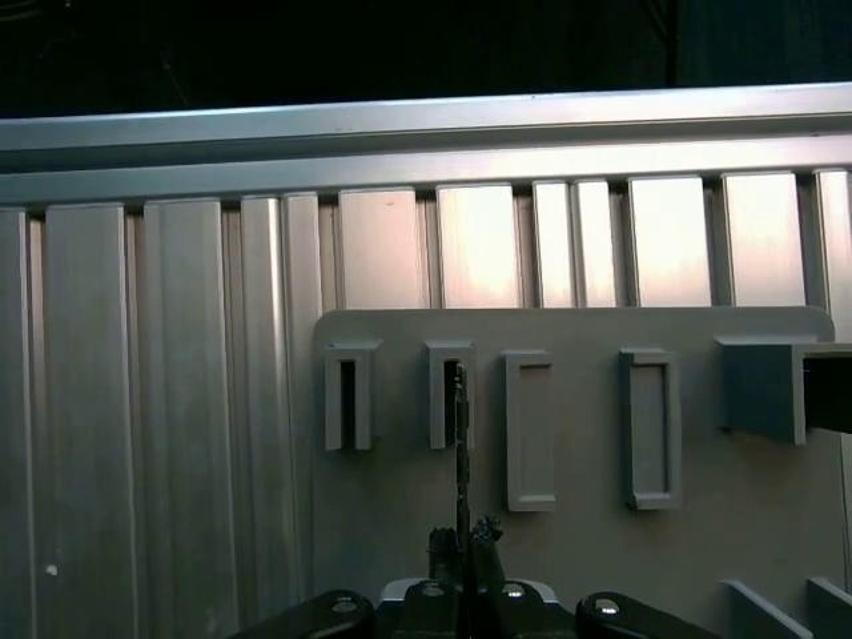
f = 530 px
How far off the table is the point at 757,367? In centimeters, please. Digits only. 2.7
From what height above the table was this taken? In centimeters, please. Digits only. 21.1
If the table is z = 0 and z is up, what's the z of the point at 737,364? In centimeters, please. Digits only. 1.6
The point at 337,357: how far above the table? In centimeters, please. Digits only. 2.6
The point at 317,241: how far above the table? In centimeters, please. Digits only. 0.0
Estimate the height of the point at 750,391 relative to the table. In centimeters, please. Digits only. 2.3
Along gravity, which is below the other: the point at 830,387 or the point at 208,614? point at 208,614
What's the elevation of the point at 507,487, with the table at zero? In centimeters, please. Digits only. 1.8
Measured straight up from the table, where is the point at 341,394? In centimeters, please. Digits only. 2.5
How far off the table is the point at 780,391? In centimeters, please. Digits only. 3.9
